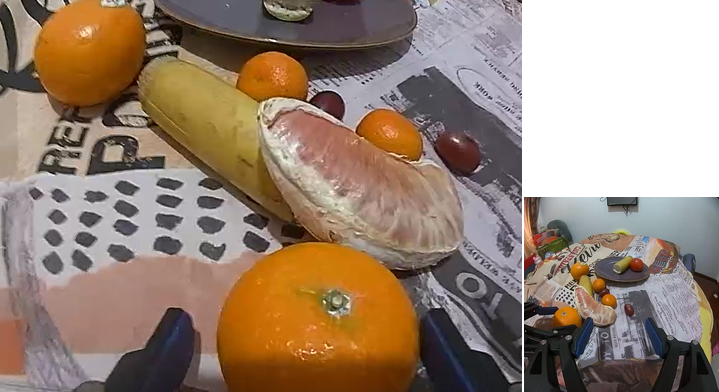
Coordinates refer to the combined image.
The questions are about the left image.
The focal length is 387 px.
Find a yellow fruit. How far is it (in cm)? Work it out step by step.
Location: (206, 129)
Edge pixels: (203, 163), (251, 98)
Span in the image = √((251 − 203)² + (163 − 98)²) = 81 px
Physical span ≈ 3.4 cm
Depth = focal length × physical span / span in the image = 387 × 3.4 / 81 = 16.2 cm
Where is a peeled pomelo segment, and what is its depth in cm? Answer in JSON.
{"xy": [363, 192], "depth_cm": 12.6}
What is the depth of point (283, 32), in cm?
23.3
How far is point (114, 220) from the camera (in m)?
0.152
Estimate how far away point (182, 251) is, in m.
0.149
